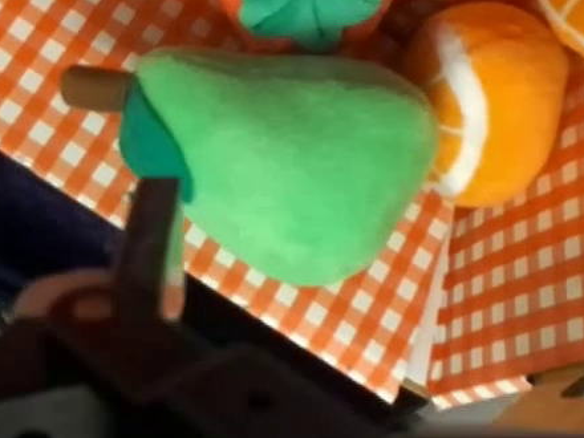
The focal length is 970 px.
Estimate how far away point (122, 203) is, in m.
0.291
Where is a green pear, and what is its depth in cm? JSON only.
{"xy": [290, 163], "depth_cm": 25.2}
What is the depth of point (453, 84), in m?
0.278
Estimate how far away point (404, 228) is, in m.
0.341
